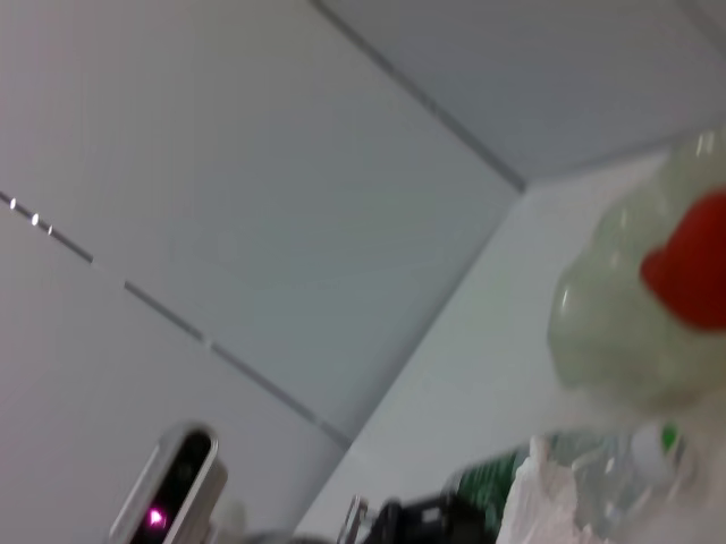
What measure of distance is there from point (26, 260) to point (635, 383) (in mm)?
676

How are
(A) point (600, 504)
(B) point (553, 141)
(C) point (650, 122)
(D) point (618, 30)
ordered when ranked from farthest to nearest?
(B) point (553, 141) > (C) point (650, 122) > (D) point (618, 30) > (A) point (600, 504)

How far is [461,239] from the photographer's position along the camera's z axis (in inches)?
36.65

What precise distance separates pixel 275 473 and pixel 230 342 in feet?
0.59

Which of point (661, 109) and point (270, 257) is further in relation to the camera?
point (270, 257)

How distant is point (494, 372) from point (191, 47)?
1.709ft

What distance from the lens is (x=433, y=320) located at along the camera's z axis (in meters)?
0.93

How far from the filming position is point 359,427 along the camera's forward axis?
91.8 centimetres

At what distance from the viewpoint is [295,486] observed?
900 mm

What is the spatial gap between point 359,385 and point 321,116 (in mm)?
356

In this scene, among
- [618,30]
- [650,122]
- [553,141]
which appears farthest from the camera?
[553,141]

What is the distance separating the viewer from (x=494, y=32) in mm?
680

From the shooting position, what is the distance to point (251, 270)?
2.855ft

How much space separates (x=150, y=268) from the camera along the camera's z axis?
842 millimetres

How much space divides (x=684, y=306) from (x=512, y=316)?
293mm

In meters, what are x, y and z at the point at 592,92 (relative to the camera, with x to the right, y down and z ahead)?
(0.214, -0.174, 0.665)

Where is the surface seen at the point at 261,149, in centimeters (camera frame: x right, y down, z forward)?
(-13.6, -15.6, 85.8)

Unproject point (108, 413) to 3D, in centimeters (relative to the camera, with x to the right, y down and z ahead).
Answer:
(-31.8, 17.0, 84.1)

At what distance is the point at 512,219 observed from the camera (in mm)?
909

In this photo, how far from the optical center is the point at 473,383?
2.325 ft

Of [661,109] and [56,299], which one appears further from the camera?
[56,299]

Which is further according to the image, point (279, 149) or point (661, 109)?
point (279, 149)

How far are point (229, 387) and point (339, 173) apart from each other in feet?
1.01
